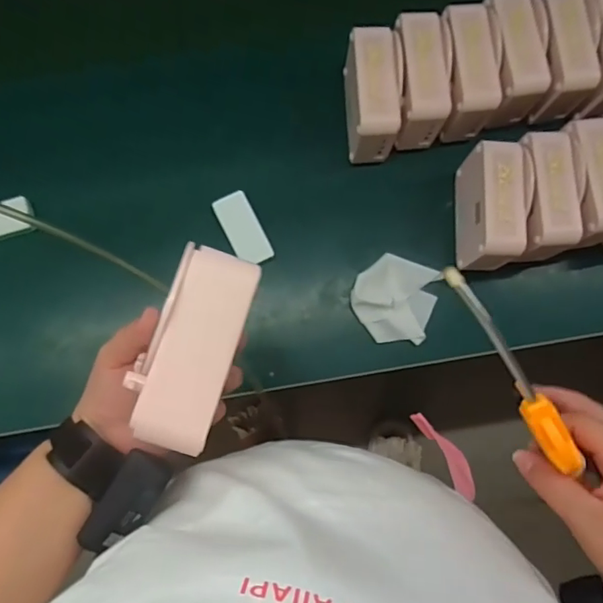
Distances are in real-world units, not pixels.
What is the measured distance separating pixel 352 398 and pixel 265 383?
27.93 inches

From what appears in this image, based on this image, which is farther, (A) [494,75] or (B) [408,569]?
(A) [494,75]

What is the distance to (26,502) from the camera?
0.351m

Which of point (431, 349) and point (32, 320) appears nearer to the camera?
point (431, 349)

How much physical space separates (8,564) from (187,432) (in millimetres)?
148

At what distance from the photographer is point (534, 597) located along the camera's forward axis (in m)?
0.263

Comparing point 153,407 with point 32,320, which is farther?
point 32,320

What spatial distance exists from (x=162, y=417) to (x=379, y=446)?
100.8cm

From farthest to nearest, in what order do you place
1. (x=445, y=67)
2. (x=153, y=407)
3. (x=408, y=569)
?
(x=445, y=67)
(x=153, y=407)
(x=408, y=569)

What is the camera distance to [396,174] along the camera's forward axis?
648 mm

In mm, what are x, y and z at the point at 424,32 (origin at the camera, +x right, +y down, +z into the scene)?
(134, -293, 569)

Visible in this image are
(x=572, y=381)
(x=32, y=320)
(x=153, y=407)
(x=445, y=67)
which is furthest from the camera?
(x=572, y=381)

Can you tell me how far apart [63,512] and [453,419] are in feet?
3.168

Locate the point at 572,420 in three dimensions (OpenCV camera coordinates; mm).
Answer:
(190, 83, 367)

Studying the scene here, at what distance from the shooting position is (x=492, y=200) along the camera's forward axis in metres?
0.539

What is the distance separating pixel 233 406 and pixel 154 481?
0.895 metres

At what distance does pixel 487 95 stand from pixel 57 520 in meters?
0.563

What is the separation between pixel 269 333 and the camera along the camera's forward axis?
61.5 cm

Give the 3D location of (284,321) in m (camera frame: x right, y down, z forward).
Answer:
(-0.020, 0.024, 0.617)

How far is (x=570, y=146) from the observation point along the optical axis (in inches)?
21.80

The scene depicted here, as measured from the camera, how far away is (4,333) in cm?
95.8

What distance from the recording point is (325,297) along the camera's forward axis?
62.1 centimetres

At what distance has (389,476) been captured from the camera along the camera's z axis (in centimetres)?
35.4
